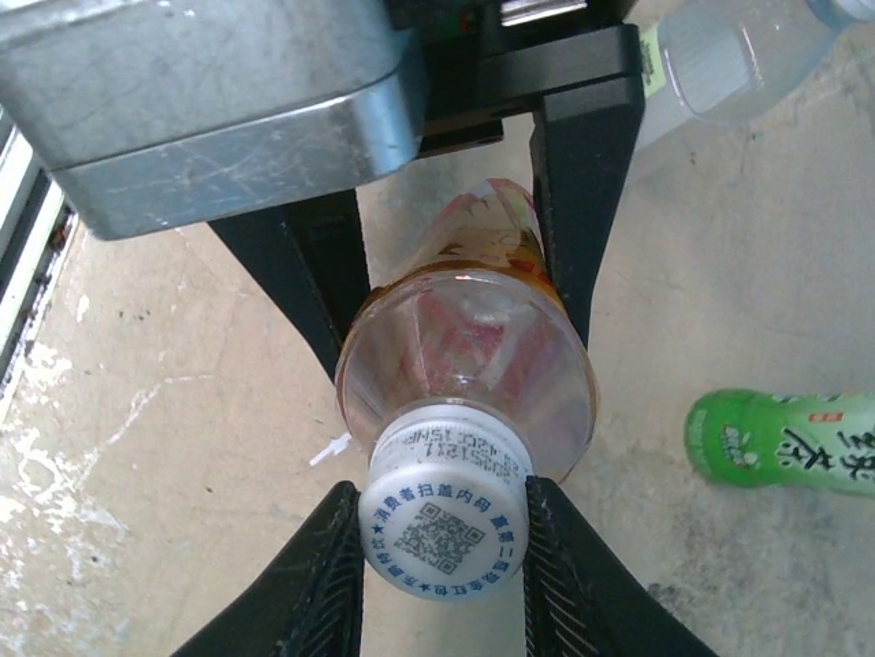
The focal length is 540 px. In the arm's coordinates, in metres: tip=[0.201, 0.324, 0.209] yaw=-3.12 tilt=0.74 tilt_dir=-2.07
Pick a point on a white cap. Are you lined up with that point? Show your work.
White cap: pixel (445, 526)
Spot straight below the gripper: (446, 508)
Gap right in the image ≈ -0.003 m
Gap up in the image ≈ -0.001 m
Image right, in the arm's axes = (cos(yaw), sin(yaw)) = (cos(-3.12), sin(-3.12)) = (-1.000, -0.022)
Image up, in the arm's axes = (-sin(yaw), cos(yaw)) = (0.022, -1.000)
Move = gap right × image right + gap up × image up = -0.003 × (-1.000, -0.022) + (-0.001) × (0.022, -1.000) = (0.003, 0.001) m
Target = tip + move = (0.201, 0.324) + (0.003, 0.001) = (0.204, 0.325) m
Distance to move = √(0.003² + 0.001²) = 0.003 m
Lined up (within 0.02 m)? 0.003 < 0.02, so yes
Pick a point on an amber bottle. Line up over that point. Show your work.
Amber bottle: pixel (465, 349)
Spot straight below the gripper: (446, 508)
Gap right in the image ≈ 0.009 m
Gap up in the image ≈ 0.030 m
Image right, in the arm's axes = (cos(yaw), sin(yaw)) = (cos(-3.12), sin(-3.12)) = (-1.000, -0.022)
Image up, in the arm's axes = (-sin(yaw), cos(yaw)) = (0.022, -1.000)
Move = gap right × image right + gap up × image up = 0.009 × (-1.000, -0.022) + 0.030 × (0.022, -1.000) = (-0.008, -0.030) m
Target = tip + move = (0.201, 0.324) + (-0.008, -0.030) = (0.193, 0.294) m
Distance to move = √((-0.008)² + (-0.030)²) = 0.031 m
Already lined up (within 0.02 m)? 0.031 ≥ 0.02, so no
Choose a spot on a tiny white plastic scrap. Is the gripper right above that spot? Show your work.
Tiny white plastic scrap: pixel (330, 449)
Spot straight below the gripper: (446, 508)
Gap right in the image ≈ 0.021 m, ignoring height (the point only appears left of the landing spot because of the viewpoint)
Gap up in the image ≈ -0.005 m, ignoring height (the point only appears above the landing spot because of the viewpoint)
Image right, in the arm's axes = (cos(yaw), sin(yaw)) = (cos(-3.12), sin(-3.12)) = (-1.000, -0.022)
Image up, in the arm's axes = (-sin(yaw), cos(yaw)) = (0.022, -1.000)
Move = gap right × image right + gap up × image up = 0.021 × (-1.000, -0.022) + (-0.005) × (0.022, -1.000) = (-0.021, 0.005) m
Target = tip + move = (0.201, 0.324) + (-0.021, 0.005) = (0.180, 0.329) m
Distance to move = √((-0.021)² + 0.005²) = 0.022 m
Lined up (within 0.02 m)? 0.022 ≥ 0.02, so no
